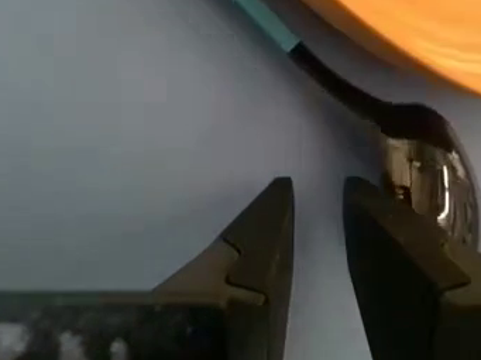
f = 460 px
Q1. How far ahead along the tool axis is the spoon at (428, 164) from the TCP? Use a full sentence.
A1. Depth-wise, along the approach, the spoon at (428, 164) lies in front of the fingers by 0.013 m.

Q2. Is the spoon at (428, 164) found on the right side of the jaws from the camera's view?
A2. Yes

